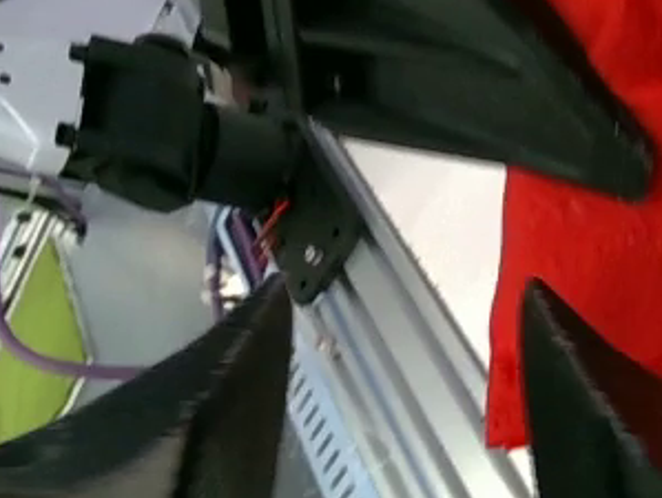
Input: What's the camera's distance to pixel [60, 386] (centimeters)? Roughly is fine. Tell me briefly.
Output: Pixel [60, 386] has a depth from the camera of 82 cm.
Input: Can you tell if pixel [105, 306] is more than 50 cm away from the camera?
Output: yes
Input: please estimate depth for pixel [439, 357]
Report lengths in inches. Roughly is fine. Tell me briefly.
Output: Pixel [439, 357] has a depth from the camera of 17 in.
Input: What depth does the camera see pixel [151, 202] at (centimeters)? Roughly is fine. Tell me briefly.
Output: Pixel [151, 202] appears at a camera distance of 50 cm.
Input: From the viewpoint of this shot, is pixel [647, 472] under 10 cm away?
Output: yes
